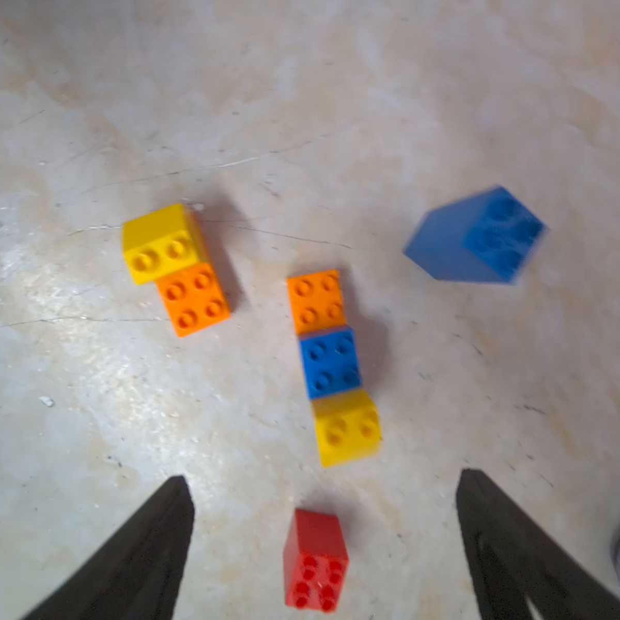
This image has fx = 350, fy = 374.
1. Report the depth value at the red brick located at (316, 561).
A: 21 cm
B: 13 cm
A
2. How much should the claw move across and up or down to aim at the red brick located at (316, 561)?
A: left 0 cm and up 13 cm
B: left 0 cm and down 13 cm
B
